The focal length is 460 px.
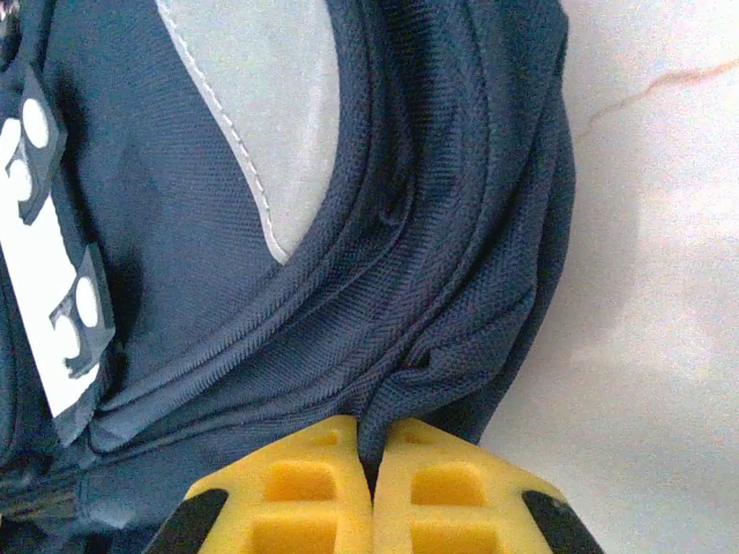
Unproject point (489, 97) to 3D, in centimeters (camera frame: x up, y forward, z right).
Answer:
(2.7, 6.8, 1.8)

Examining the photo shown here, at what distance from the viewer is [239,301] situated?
9.8cm

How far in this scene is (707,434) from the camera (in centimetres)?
8.8

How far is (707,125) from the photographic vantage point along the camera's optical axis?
0.090 meters

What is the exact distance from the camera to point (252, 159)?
78 millimetres

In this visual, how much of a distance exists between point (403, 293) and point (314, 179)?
24mm

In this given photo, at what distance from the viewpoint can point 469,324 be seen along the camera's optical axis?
3.01 inches

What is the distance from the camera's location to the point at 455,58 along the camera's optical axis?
0.069 m

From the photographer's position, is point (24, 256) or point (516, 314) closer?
point (516, 314)

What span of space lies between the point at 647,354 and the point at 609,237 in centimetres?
2.6

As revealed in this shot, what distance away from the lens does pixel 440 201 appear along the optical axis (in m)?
0.075

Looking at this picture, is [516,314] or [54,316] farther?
[54,316]

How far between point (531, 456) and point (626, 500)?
0.021 m

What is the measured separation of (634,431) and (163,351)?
0.387 feet

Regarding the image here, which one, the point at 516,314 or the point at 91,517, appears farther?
the point at 91,517

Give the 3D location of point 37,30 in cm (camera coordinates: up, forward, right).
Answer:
(7.7, 14.1, -10.4)

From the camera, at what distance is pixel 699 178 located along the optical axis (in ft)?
0.297

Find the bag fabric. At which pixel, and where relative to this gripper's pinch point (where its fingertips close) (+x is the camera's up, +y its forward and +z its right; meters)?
(434, 371), offset (0.017, -0.016, 0.010)
